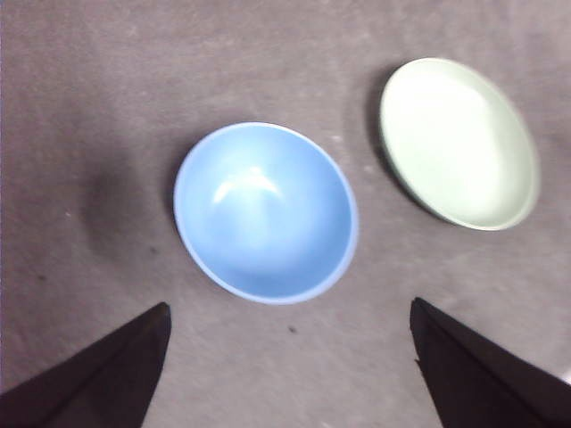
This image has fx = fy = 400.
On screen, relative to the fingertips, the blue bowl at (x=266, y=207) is higher.
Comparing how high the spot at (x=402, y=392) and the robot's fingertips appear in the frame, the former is lower.
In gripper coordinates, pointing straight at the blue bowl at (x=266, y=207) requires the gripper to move down.
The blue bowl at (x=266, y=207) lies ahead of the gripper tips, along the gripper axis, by 0.216 m.
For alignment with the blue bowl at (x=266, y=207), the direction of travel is left.
